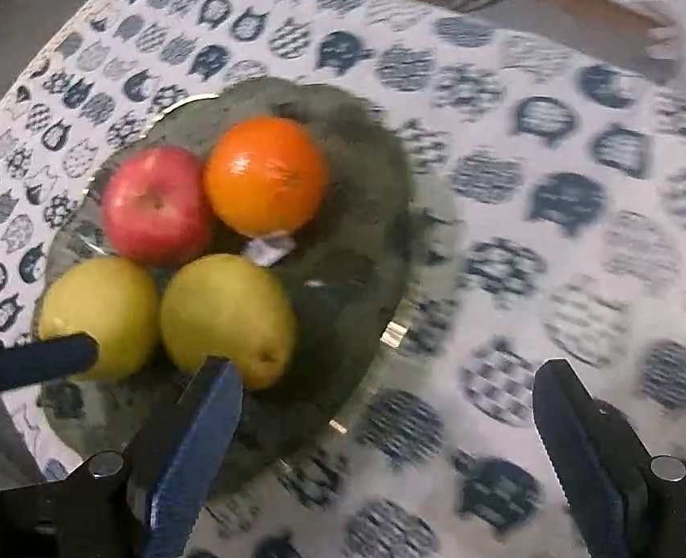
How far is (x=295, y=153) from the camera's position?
0.839 ft

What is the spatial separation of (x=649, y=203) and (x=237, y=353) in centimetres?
21.1

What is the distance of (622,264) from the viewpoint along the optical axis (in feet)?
0.69

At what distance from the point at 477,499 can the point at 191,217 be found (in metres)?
0.21

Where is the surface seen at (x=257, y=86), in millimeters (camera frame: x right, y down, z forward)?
(-56, -121, 296)

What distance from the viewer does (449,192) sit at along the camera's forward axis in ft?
0.88

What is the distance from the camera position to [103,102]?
0.41 meters

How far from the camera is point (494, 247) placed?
0.24 metres

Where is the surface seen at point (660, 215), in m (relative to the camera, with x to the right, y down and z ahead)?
(0.159, -0.030, 0.213)

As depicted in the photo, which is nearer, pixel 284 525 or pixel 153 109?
pixel 284 525

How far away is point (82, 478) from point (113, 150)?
0.38 meters

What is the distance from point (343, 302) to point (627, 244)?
0.491 ft

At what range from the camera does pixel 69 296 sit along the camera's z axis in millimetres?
245

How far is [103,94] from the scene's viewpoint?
41.2 cm

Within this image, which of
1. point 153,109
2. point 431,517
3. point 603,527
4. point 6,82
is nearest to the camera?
point 603,527

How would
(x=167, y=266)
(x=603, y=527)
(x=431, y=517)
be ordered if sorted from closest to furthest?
(x=603, y=527) < (x=431, y=517) < (x=167, y=266)

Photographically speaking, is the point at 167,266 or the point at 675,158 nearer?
the point at 675,158

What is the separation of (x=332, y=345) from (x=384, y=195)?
92 millimetres

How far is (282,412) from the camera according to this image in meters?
0.25

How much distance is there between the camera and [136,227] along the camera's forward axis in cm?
26.4

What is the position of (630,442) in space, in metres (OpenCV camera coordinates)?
(0.052, 0.031, 0.077)

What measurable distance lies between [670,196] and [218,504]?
0.29 m

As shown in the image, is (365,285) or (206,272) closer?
(206,272)
